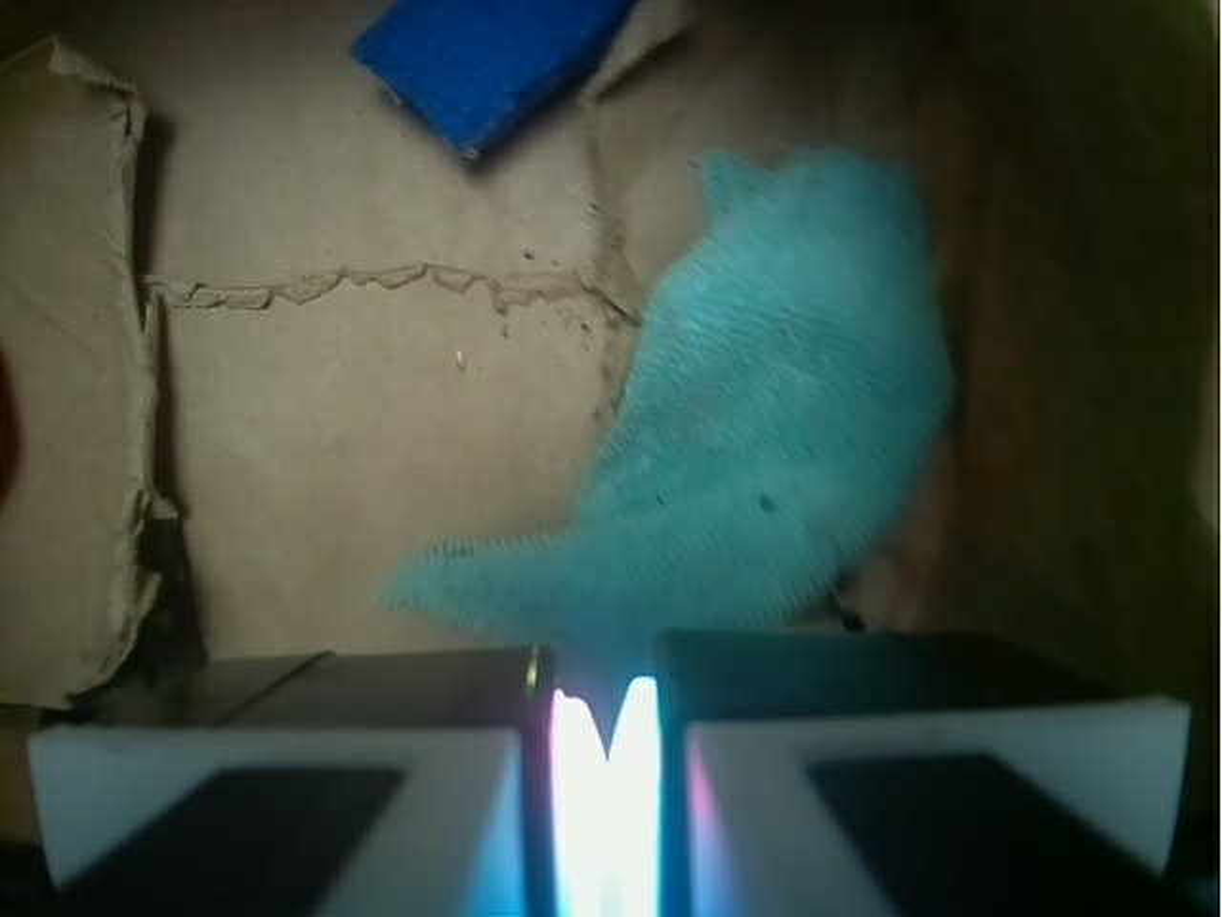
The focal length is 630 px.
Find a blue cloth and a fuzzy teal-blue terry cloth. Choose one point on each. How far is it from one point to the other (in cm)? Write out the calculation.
Blue cloth: at (478, 65), depth ≈ 12.4 cm
Fuzzy teal-blue terry cloth: at (787, 396), depth ≈ 13.4 cm
Difference in the image plane ≈ 9.2 cm
Depth difference = 13.4 - 12.4 = 1.0 cm
Total distance = sqrt(difference in the image plane^2 + depth difference^2) = sqrt(9.2^2 + 1.0^2) = 9.3 cm
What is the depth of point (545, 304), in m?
0.15
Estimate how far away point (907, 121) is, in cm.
12.6
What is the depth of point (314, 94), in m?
0.14
